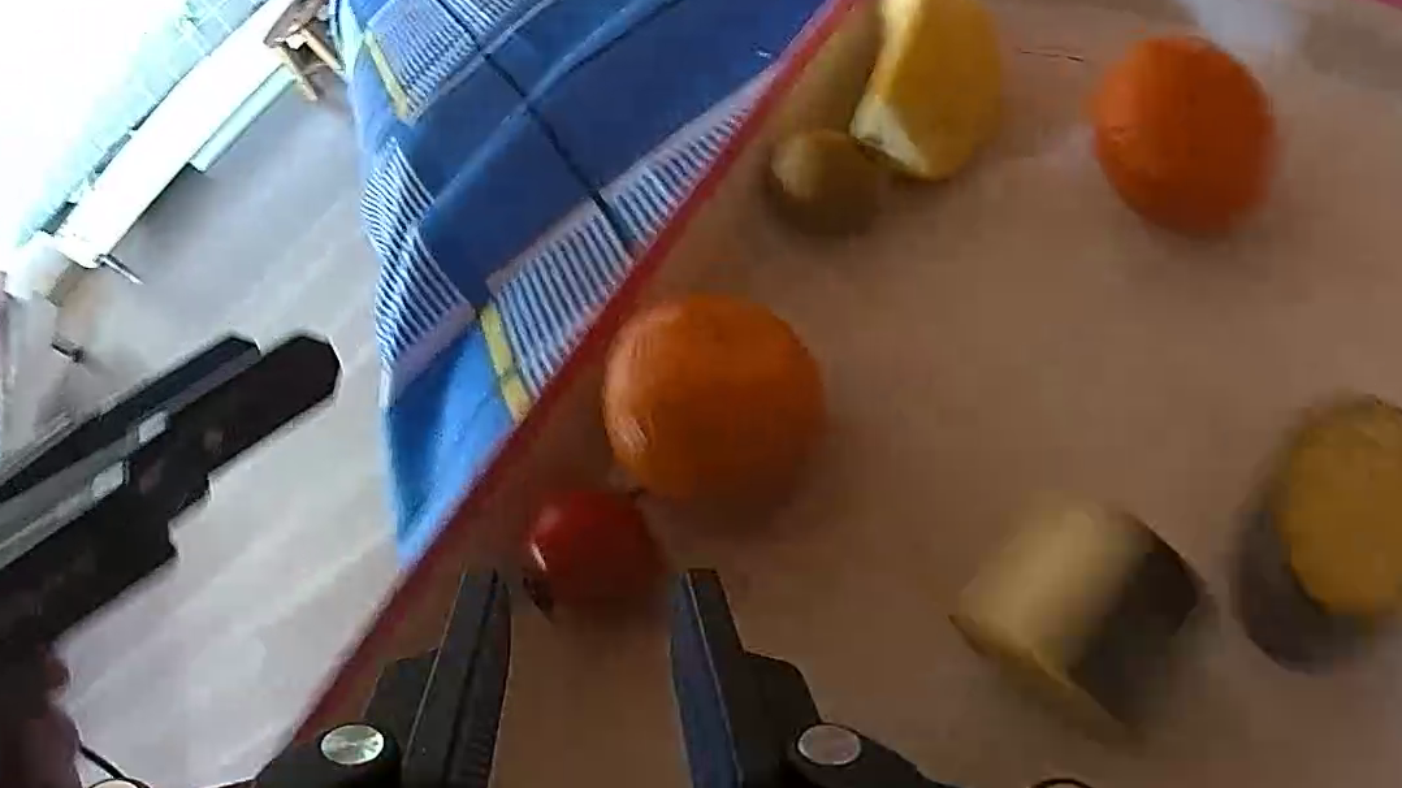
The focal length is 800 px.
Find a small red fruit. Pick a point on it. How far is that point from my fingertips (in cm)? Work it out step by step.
Where the fingertips would meet: pixel (594, 599), depth: about 12.9 cm
Small red fruit: pixel (593, 553), depth: about 15.5 cm
Ahead = object depth - fingertip depth = 15.5 - 12.9 = 2.6 cm
Right of the fingertips: about 0.0 cm
Down from the fingertips: about -0.2 cm
Straight-line distance = sqrt(ahead^2 + right^2 + down^2) = sqrt(2.6^2 + 0.0^2 + (-0.2)^2) = 2.6 cm
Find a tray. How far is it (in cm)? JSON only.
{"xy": [1012, 342], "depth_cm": 14.1}
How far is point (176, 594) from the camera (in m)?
1.310
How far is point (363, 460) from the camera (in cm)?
115.8
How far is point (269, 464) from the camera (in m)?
1.299
